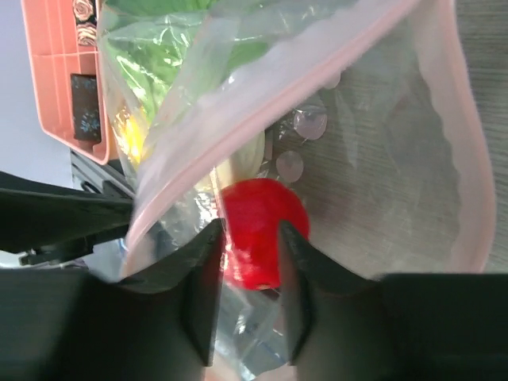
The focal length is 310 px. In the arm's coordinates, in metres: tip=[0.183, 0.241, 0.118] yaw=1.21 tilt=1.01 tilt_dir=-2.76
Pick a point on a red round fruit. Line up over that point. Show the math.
Red round fruit: at (255, 205)
Where the gripper would land: (358, 196)
Offset right in the image ≈ -0.032 m
Offset up in the image ≈ -0.001 m
Image right, in the arm's axes = (cos(yaw), sin(yaw)) = (cos(1.21), sin(1.21)) = (0.353, 0.936)
Image up, in the arm's axes = (-sin(yaw), cos(yaw)) = (-0.936, 0.353)
Move = offset right · image right + offset up · image up = -0.032 · (0.353, 0.936) + (-0.001) · (-0.936, 0.353) = (-0.010, -0.030) m
Target = tip + move = (0.183, 0.241) + (-0.010, -0.030) = (0.173, 0.211) m
Length of the move = √((-0.010)² + (-0.030)²) = 0.032 m
Lined up before the move (within 0.02 m)? 0.032 ≥ 0.02, so no
